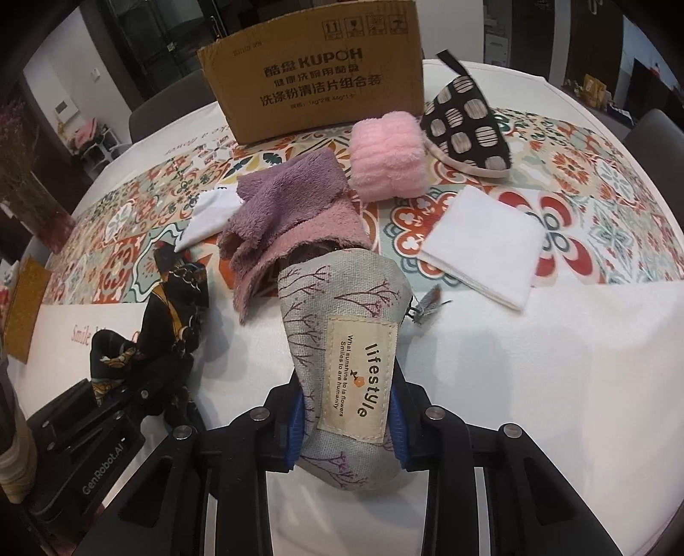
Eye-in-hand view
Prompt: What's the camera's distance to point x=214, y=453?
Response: Close to 6.1 centimetres.

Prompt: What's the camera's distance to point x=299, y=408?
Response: Close to 8.4 centimetres.

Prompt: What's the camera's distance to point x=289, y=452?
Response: Close to 6.5 centimetres.

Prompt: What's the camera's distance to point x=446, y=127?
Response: Close to 18.6 centimetres.

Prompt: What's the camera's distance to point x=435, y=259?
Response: Close to 16.3 centimetres.

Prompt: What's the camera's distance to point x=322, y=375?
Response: Close to 9.7 centimetres.

